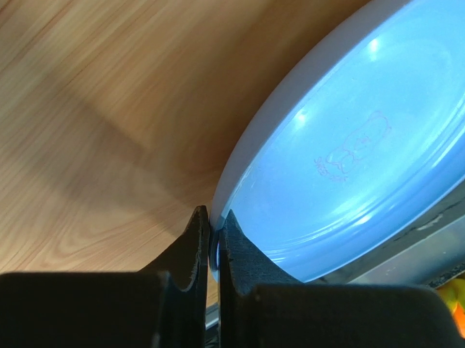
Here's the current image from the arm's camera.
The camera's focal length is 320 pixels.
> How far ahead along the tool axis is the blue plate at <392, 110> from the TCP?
2.0 inches
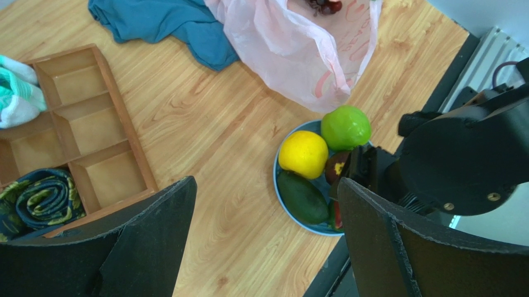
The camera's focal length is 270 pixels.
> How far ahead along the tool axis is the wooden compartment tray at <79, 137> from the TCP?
8.1 inches
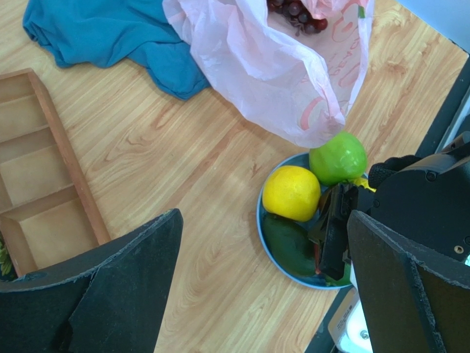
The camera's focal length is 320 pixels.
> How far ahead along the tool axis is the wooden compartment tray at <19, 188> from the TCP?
6.6 inches
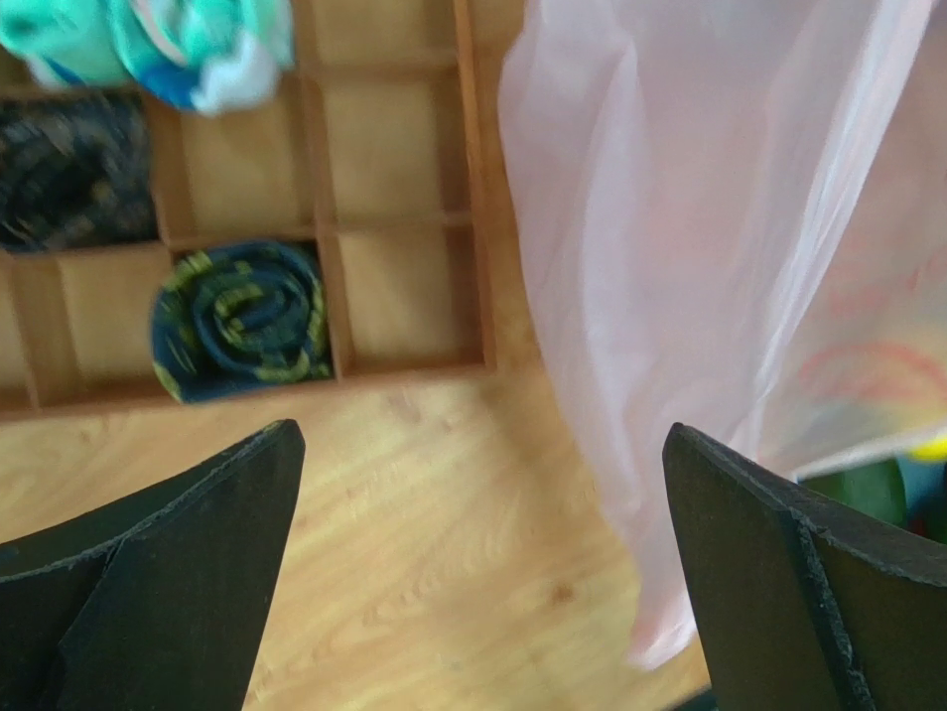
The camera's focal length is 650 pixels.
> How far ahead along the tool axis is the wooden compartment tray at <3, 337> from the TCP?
7.0 inches
